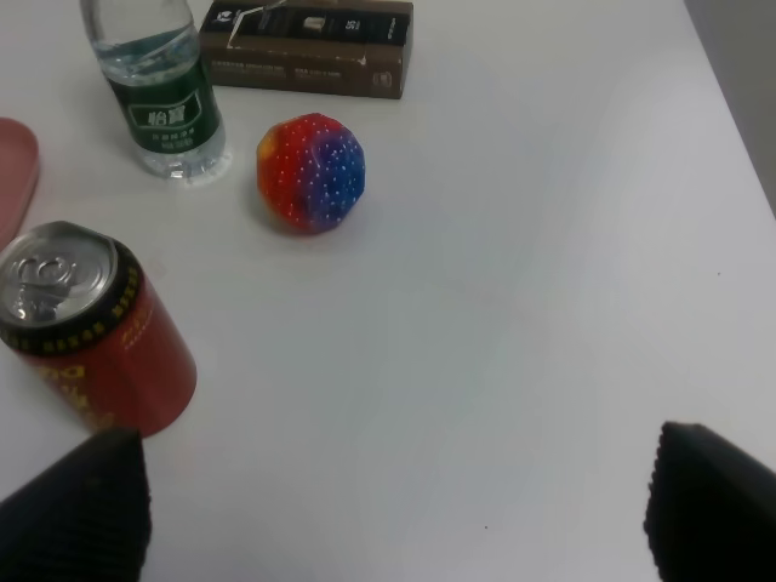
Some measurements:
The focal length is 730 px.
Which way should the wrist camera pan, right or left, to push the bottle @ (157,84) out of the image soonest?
right
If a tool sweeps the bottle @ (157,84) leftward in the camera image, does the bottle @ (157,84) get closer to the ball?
no
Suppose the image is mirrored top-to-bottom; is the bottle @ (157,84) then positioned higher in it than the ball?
no
